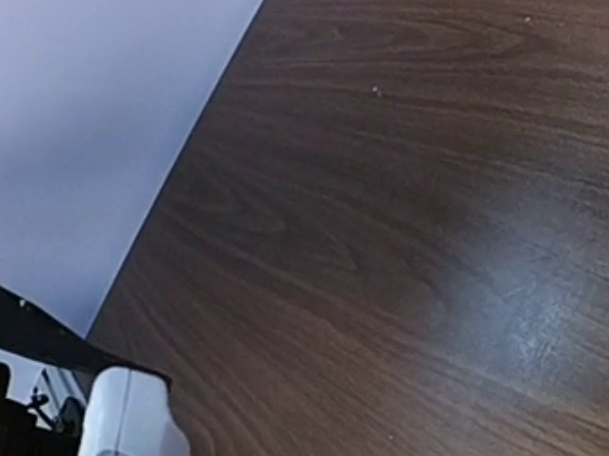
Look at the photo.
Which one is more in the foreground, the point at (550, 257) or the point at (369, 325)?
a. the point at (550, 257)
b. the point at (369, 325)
a.

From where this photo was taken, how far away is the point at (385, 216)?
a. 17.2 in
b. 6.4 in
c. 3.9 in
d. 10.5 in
a.

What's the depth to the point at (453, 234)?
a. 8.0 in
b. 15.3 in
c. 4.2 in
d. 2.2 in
b.

